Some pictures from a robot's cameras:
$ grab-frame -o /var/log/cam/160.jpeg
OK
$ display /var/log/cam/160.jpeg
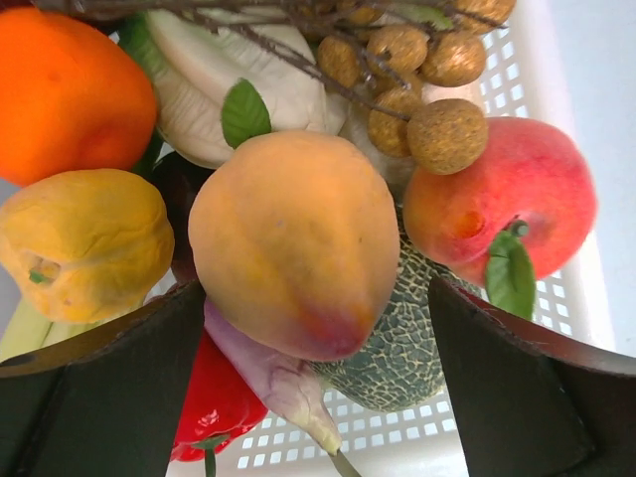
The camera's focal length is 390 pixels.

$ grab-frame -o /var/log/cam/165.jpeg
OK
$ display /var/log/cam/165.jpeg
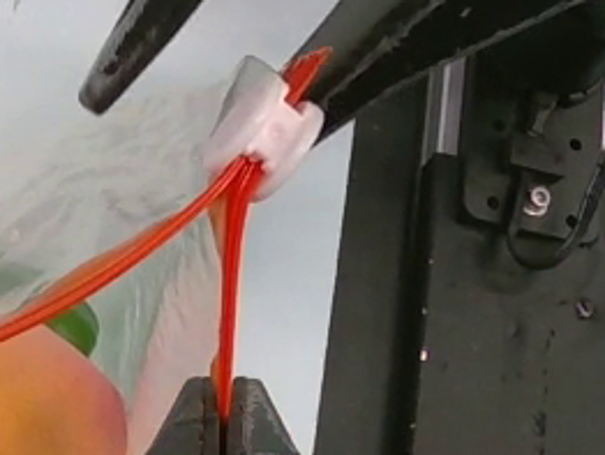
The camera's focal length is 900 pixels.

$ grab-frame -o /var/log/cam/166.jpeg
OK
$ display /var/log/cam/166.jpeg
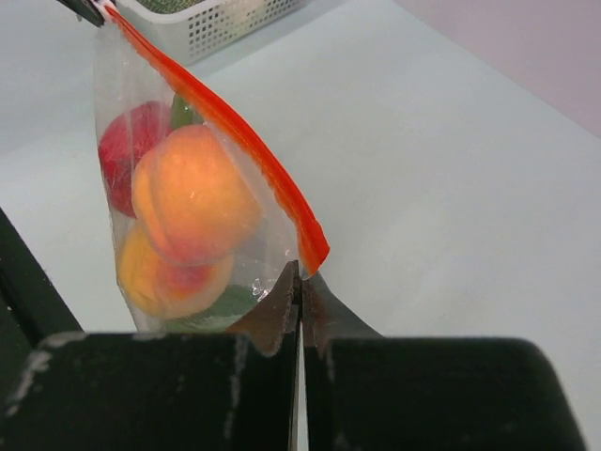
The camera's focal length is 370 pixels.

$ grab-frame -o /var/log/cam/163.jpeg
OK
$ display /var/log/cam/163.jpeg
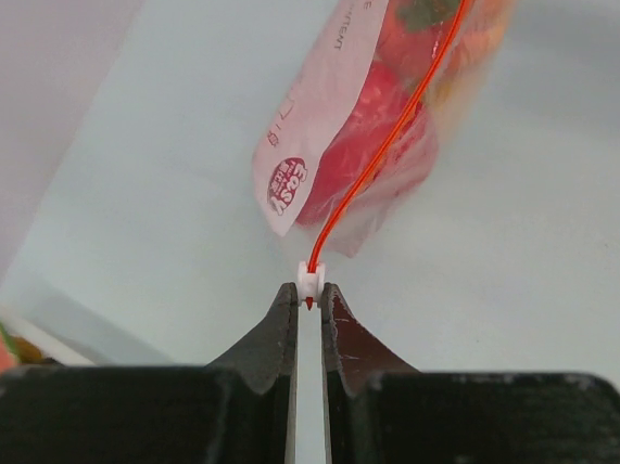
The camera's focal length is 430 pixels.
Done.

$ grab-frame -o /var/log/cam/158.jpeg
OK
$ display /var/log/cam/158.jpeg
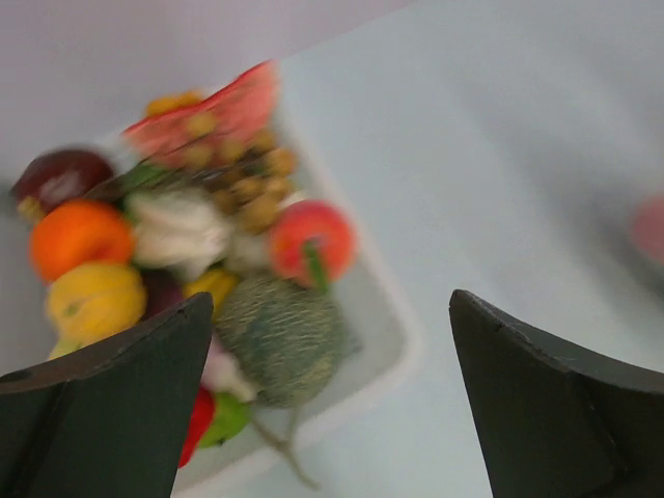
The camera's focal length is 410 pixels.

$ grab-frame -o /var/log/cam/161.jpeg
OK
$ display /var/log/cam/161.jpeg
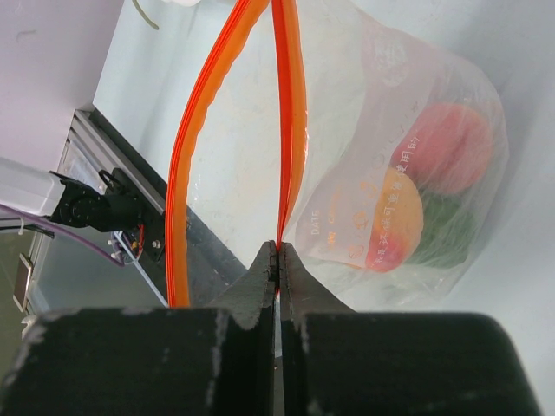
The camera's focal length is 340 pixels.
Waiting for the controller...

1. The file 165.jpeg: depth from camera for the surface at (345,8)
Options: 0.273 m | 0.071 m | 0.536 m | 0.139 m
0.139 m
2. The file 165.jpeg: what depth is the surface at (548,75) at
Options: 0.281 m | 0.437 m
0.437 m
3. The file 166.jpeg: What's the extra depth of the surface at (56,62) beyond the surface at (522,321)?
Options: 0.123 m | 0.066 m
0.123 m
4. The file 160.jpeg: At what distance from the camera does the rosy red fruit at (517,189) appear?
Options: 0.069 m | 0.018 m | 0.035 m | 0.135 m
0.135 m
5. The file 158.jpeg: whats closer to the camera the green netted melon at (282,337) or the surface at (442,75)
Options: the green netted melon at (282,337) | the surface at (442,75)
the green netted melon at (282,337)
